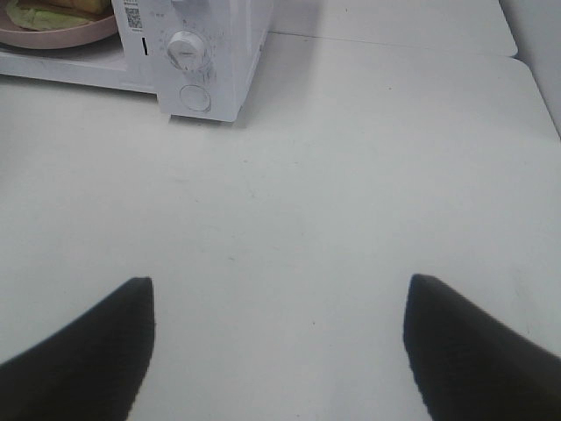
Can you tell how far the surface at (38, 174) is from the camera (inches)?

Around 18.7 inches.

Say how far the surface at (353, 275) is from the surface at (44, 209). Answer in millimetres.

They're about 315 millimetres apart.

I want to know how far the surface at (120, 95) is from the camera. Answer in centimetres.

57.2 centimetres or so.

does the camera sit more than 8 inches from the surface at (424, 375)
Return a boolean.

false

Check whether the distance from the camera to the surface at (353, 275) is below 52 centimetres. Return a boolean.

true

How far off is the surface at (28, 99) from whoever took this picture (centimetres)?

Its depth is about 55.8 centimetres.

